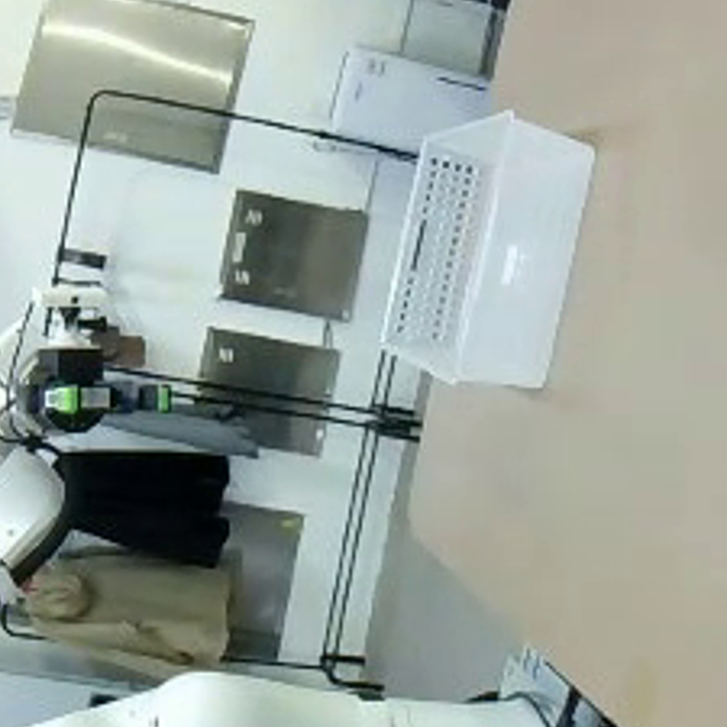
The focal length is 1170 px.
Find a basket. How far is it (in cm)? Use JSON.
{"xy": [486, 250], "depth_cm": 84.0}
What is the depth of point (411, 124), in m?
4.054
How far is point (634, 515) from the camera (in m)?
0.714
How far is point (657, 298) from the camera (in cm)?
72.8
